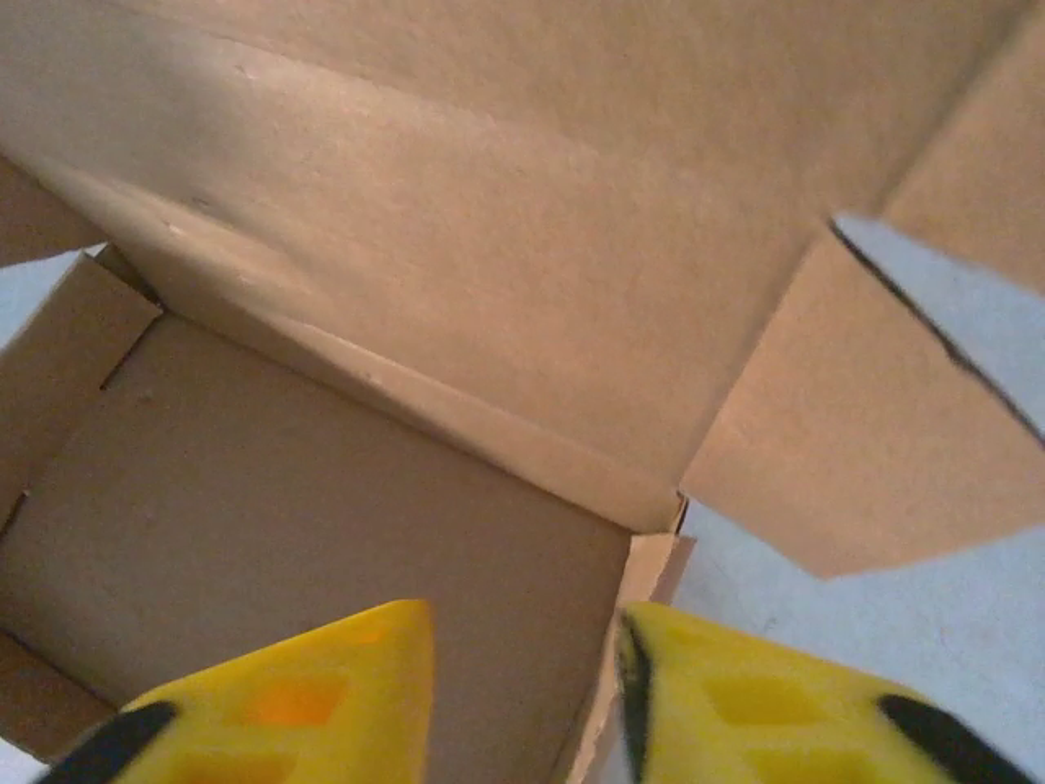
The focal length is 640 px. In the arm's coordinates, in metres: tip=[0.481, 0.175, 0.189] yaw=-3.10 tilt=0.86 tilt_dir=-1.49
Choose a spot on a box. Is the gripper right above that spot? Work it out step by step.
Box: pixel (231, 407)
Spot straight below the gripper: (547, 655)
Error right in the picture ~ -0.148 m
Error up in the picture ~ 0.112 m
Picture right, in the arm's axes = (cos(yaw), sin(yaw)) = (cos(-3.10), sin(-3.10)) = (-0.999, -0.042)
Picture up, in the arm's axes = (-sin(yaw), cos(yaw)) = (0.042, -0.999)
Move = error right * picture right + error up * picture up = -0.148 * (-0.999, -0.042) + 0.112 * (0.042, -0.999) = (0.153, -0.106) m
Target = tip + move = (0.481, 0.175) + (0.153, -0.106) = (0.634, 0.069) m
Distance to move = sqrt(0.153**2 + (-0.106)**2) = 0.186 m
Lined up (within 0.02 m)? 0.186 >= 0.02, so no
